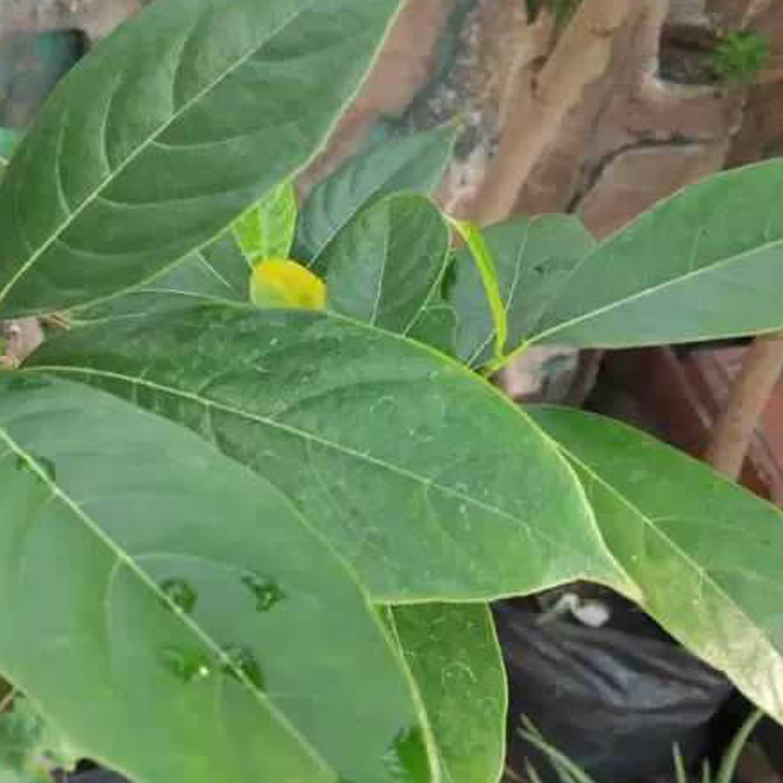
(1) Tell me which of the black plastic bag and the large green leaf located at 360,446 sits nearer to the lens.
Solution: the large green leaf
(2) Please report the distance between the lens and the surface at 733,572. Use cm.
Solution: 69cm
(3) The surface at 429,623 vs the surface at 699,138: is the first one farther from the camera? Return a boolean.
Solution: false
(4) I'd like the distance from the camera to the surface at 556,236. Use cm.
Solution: 84cm
